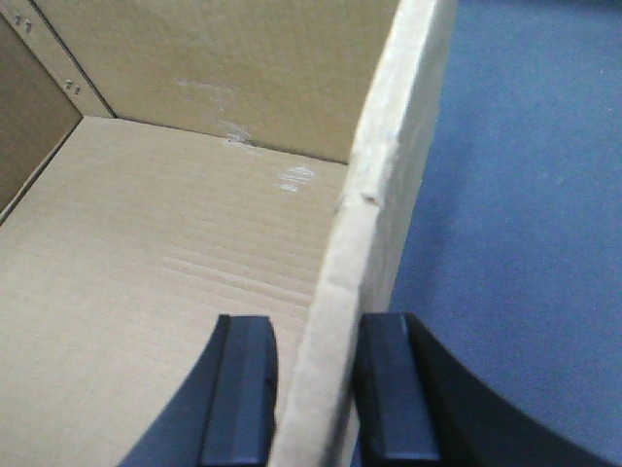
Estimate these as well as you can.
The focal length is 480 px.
camera proximity the belt @ (524, 243) vs the surface at (298, 94) = the surface at (298, 94)
the surface at (456, 303)-the surface at (330, 29) closer to camera = the surface at (330, 29)
foreground pick, the surface at (306, 196) vs the surface at (531, 210) = the surface at (306, 196)
estimated depth of the surface at (91, 172) = 37 cm
